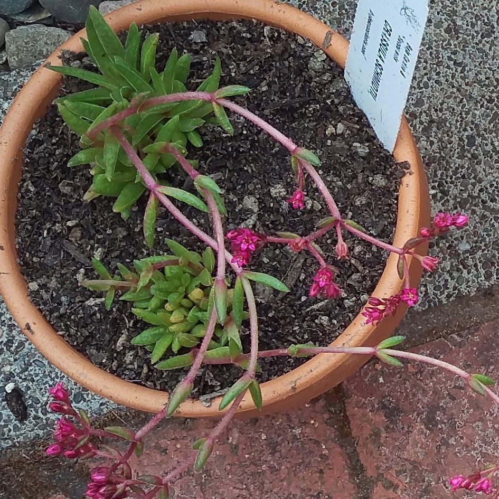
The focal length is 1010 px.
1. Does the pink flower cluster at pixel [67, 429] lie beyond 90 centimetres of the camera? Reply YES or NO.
NO
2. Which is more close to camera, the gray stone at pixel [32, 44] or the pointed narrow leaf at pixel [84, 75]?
the pointed narrow leaf
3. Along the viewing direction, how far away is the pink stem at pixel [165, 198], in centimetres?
The depth is 42.6 centimetres.
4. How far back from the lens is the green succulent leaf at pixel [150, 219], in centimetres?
It's about 44.7 centimetres away.
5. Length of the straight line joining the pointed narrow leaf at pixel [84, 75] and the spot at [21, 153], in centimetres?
Just about 6.0 centimetres.
